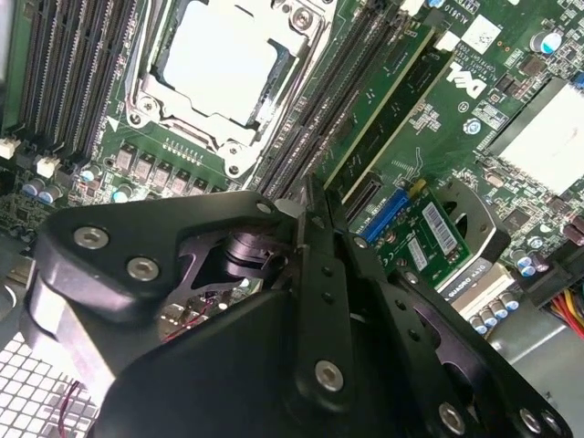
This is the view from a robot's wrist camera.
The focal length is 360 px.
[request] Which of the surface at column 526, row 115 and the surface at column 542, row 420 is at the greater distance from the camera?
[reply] The surface at column 526, row 115
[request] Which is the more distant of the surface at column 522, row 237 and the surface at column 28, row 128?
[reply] The surface at column 522, row 237
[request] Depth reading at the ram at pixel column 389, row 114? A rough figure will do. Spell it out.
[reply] Six inches
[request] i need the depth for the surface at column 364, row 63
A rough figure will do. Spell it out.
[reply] Six inches
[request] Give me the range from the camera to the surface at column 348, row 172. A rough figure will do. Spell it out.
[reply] Seven inches
